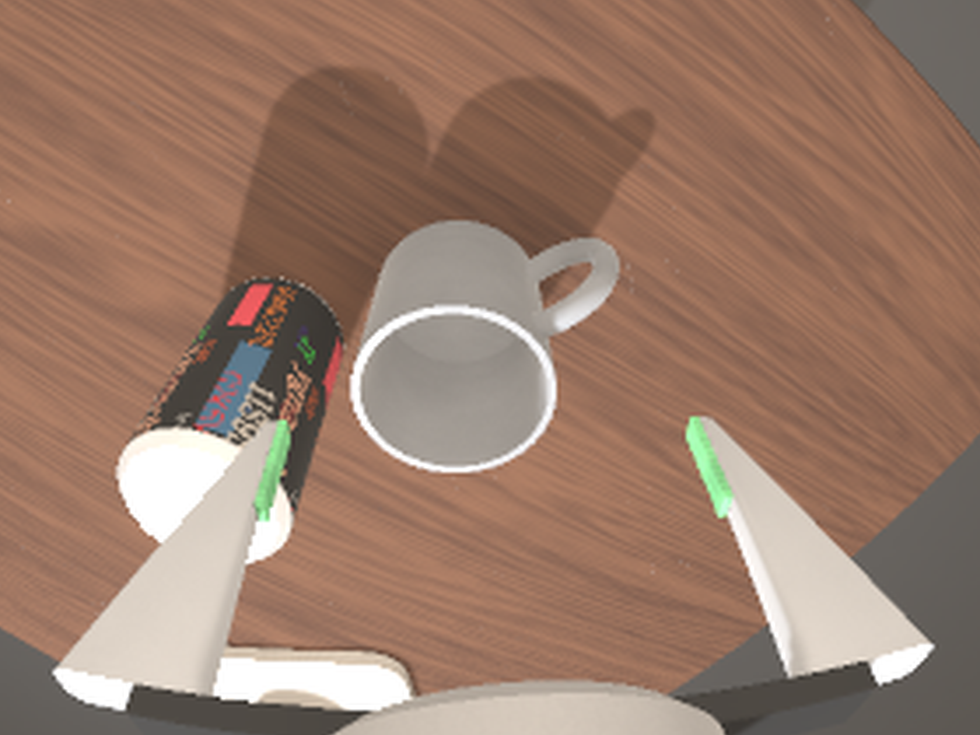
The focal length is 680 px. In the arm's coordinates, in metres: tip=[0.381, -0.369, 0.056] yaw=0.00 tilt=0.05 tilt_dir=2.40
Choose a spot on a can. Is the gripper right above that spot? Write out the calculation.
Can: at (229, 397)
Going straight down, the gripper lands at: (484, 207)
Offset right in the image ~ -0.089 m
Offset up in the image ~ -0.035 m
Image right, in the arm's axes = (cos(yaw), sin(yaw)) = (cos(0.00), sin(0.00)) = (1.000, 0.000)
Image up, in the arm's axes = (-sin(yaw), cos(yaw)) = (0.000, 1.000)
Move = offset right * image right + offset up * image up = -0.089 * (1.000, 0.000) + (-0.035) * (0.000, 1.000) = (-0.089, -0.035) m
Goal = tip + move = (0.381, -0.369) + (-0.089, -0.035) = (0.292, -0.404) m
Length of the move = sqrt((-0.089)**2 + (-0.035)**2) = 0.096 m
Lined up (within 0.02 m)? 0.096 >= 0.02, so no
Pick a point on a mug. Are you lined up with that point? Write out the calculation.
Mug: at (467, 365)
Going straight down, the gripper lands at: (484, 207)
Offset right in the image ~ -0.007 m
Offset up in the image ~ -0.077 m
Image right, in the arm's axes = (cos(yaw), sin(yaw)) = (cos(0.00), sin(0.00)) = (1.000, 0.000)
Image up, in the arm's axes = (-sin(yaw), cos(yaw)) = (0.000, 1.000)
Move = offset right * image right + offset up * image up = -0.007 * (1.000, 0.000) + (-0.077) * (0.000, 1.000) = (-0.007, -0.077) m
Goal = tip + move = (0.381, -0.369) + (-0.007, -0.077) = (0.374, -0.446) m
Length of the move = sqrt((-0.007)**2 + (-0.077)**2) = 0.077 m
Lined up (within 0.02 m)? 0.077 >= 0.02, so no
